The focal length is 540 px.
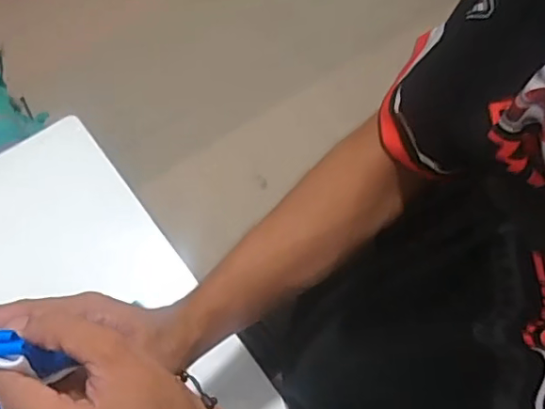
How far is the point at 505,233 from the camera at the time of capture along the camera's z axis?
294 millimetres

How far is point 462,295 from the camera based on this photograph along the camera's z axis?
311mm

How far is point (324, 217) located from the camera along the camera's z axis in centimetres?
42.5

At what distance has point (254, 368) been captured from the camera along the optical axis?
0.594m

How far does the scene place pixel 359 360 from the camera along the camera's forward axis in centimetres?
40.1

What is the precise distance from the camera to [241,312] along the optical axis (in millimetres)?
401

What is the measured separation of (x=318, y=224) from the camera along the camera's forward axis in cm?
42.4

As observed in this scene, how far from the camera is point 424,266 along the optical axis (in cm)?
34.6

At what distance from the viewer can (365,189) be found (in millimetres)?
432
